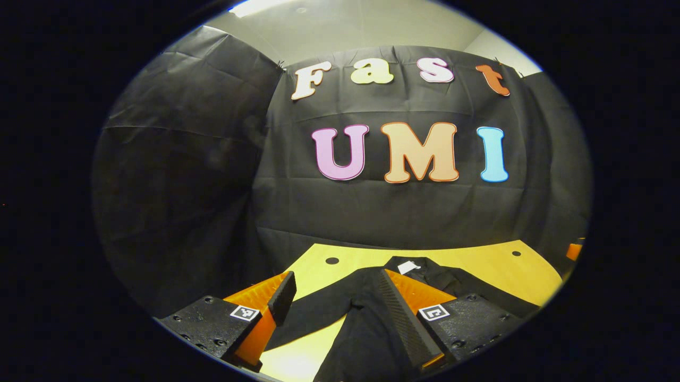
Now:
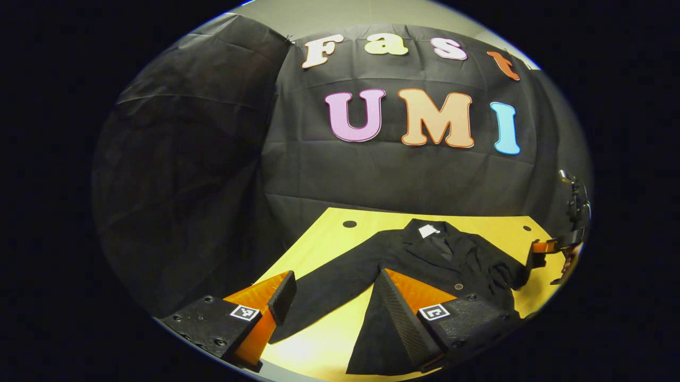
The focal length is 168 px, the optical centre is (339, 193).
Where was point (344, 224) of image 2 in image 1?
[327, 260]
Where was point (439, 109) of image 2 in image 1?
[422, 143]
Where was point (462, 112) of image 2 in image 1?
[447, 144]
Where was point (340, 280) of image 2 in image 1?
[314, 315]
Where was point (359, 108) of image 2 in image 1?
[344, 145]
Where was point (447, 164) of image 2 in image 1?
[431, 199]
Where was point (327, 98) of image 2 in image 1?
[314, 135]
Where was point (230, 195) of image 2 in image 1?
[221, 227]
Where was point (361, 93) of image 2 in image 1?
[346, 129]
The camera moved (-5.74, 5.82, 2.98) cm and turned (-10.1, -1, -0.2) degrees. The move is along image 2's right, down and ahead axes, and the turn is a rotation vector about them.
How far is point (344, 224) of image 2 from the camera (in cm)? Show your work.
Match in image 1: (327, 260)
Lens distortion: too large to triangulate
Depth by eye ≈ 59.7 cm
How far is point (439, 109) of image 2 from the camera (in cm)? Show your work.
Match in image 1: (422, 143)
Lens distortion: too large to triangulate
Depth by eye ≈ 54.3 cm
